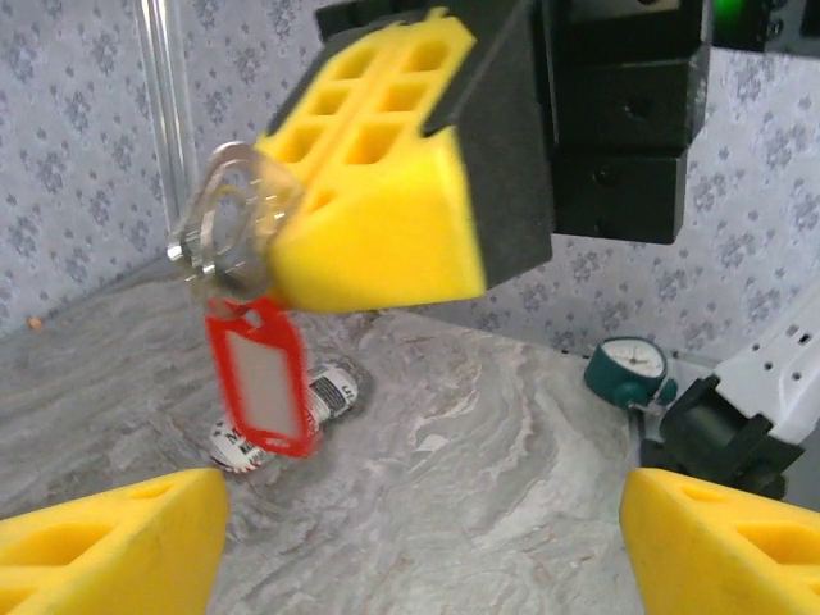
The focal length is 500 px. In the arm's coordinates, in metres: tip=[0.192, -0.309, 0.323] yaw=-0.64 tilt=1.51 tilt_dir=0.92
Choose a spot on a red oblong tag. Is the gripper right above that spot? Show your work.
Red oblong tag: at (254, 345)
Spot straight below the gripper: below the image
Gap right in the image ~ -0.034 m
Gap up in the image ~ 0.015 m
Image right, in the arm's axes = (cos(yaw), sin(yaw)) = (cos(-0.64), sin(-0.64)) = (0.802, -0.597)
Image up, in the arm's axes = (-sin(yaw), cos(yaw)) = (0.597, 0.802)
Move = gap right * image right + gap up * image up = -0.034 * (0.802, -0.597) + 0.015 * (0.597, 0.802) = (-0.018, 0.032) m
New position = tip + move = (0.192, -0.309) + (-0.018, 0.032) = (0.174, -0.277) m
Distance to move = sqrt((-0.018)**2 + 0.032**2) = 0.037 m
Lined up (within 0.02 m)? 0.037 >= 0.02, so no
